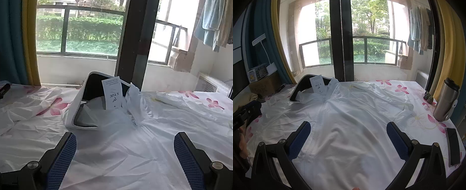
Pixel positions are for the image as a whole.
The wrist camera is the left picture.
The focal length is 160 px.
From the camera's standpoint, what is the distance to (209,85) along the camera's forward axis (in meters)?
1.959

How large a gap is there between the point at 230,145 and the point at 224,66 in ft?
6.956

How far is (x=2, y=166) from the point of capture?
0.650 feet

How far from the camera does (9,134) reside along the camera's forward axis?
0.892ft

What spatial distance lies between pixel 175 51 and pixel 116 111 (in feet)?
6.429

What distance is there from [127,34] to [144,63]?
0.143 meters

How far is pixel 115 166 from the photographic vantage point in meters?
0.263

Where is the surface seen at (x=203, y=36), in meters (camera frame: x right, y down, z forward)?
(0.917, -0.621, 1.384)

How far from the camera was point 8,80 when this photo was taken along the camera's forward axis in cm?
45.6

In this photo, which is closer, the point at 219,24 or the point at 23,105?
the point at 23,105

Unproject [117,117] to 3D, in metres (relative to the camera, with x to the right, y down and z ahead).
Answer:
(0.002, 0.057, 0.391)

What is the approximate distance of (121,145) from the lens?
312 mm

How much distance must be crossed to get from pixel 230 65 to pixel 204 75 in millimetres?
453

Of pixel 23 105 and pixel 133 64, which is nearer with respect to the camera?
pixel 23 105

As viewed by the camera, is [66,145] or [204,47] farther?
[204,47]

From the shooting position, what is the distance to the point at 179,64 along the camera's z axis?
81.69 inches

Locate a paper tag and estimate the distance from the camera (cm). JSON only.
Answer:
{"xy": [112, 93], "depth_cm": 41.5}

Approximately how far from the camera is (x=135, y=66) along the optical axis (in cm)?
59.6
